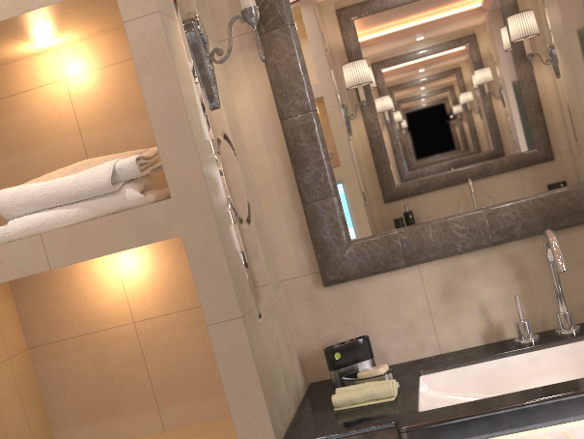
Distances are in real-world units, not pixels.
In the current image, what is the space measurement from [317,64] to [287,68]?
3.0 inches

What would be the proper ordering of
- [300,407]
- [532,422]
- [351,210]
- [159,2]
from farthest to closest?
[351,210] → [300,407] → [159,2] → [532,422]

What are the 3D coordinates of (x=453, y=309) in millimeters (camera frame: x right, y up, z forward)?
(412, -231, 2185)

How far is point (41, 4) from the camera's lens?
177cm

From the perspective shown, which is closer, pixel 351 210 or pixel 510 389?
pixel 510 389

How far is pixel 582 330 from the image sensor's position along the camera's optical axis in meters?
2.06

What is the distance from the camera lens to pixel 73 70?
216cm

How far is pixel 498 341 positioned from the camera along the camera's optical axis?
2168 millimetres

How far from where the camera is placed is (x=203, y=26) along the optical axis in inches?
77.7

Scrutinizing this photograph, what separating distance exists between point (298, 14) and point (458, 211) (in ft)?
2.08

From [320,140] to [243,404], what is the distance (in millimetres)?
729

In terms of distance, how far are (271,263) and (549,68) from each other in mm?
828

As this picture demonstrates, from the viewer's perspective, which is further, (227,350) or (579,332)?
(579,332)

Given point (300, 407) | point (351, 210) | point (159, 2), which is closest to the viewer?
point (159, 2)

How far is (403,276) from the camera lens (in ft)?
7.22

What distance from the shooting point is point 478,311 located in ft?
7.14

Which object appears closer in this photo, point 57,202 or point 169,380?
point 57,202

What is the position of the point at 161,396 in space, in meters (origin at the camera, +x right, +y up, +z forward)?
(-0.34, -0.46, 2.20)

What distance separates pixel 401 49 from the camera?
2.14 meters

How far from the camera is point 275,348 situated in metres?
1.98

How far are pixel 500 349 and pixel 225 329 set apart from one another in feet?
2.39

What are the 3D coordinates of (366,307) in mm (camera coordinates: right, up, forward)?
(193, -230, 2220)

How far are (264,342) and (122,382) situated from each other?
1.71 ft
